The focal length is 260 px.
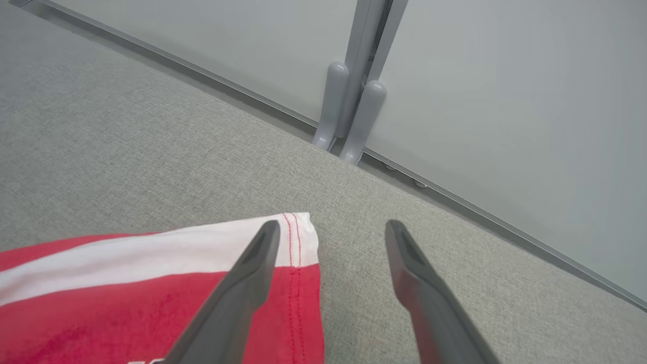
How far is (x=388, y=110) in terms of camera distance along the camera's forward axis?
1.568 ft

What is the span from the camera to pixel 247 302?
2.78 inches

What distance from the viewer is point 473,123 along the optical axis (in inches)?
16.44

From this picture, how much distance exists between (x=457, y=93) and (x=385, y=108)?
4.79 inches

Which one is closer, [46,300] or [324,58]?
[46,300]

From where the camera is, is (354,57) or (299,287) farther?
(354,57)

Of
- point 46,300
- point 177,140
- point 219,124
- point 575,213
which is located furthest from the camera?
point 575,213

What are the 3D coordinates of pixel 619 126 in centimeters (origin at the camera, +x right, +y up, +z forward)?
(37.3, 7.2, 31.5)

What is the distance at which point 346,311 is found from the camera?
0.503 feet

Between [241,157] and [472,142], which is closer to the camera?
[241,157]

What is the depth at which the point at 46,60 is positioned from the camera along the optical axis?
0.748ft

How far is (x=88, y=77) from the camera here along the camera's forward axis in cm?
22.4

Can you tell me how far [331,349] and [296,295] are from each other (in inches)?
1.50

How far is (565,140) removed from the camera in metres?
0.362

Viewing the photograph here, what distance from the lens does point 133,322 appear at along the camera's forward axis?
114 millimetres

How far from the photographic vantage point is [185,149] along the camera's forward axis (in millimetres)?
199

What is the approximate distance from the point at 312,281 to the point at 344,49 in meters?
0.398

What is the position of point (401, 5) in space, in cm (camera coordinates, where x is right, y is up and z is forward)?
(10.0, 22.6, 35.0)

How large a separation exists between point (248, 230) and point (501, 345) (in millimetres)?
177

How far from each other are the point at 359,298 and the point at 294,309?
4.6cm

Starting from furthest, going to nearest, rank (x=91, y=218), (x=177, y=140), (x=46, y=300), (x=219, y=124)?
(x=219, y=124), (x=177, y=140), (x=91, y=218), (x=46, y=300)

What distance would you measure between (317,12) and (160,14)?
0.375 metres

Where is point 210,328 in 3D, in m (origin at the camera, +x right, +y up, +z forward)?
(-0.026, -0.034, 0.058)
